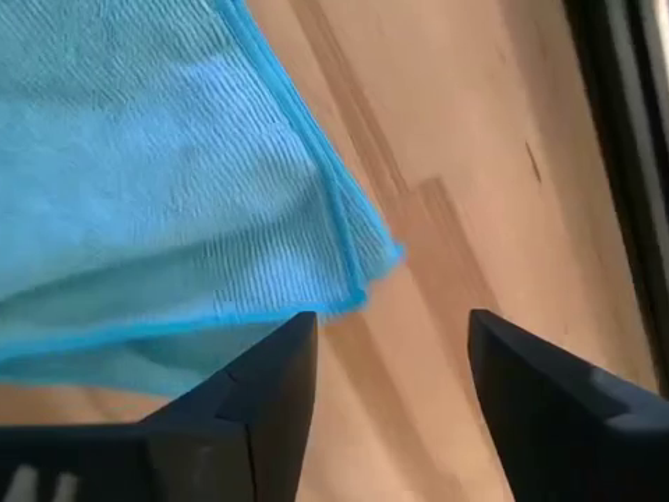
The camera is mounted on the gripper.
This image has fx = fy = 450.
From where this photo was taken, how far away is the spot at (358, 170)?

It's about 0.171 meters away.

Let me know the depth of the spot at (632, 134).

Its depth is about 0.177 meters.

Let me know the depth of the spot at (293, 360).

Roughly 0.079 meters.

